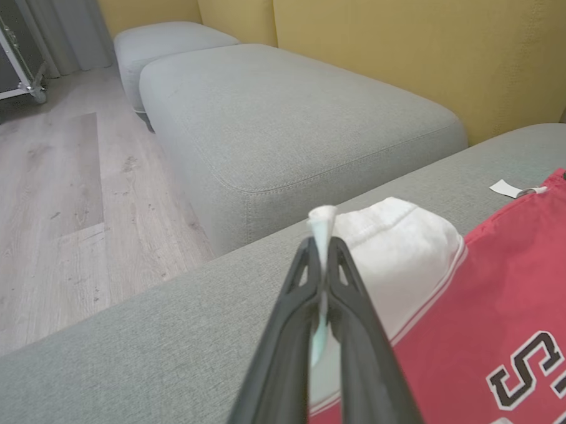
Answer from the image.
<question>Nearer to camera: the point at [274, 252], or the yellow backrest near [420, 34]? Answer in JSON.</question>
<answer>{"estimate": "point at [274, 252]"}</answer>
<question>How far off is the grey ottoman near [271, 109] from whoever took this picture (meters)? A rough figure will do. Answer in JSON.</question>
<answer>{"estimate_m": 0.65}</answer>
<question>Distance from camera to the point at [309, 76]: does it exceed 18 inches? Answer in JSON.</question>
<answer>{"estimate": true}</answer>
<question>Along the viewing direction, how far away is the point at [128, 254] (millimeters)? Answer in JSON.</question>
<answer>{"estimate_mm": 904}</answer>
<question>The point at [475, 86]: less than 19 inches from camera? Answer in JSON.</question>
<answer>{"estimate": false}</answer>
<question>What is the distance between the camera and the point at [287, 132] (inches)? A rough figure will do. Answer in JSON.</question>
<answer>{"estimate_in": 22}</answer>
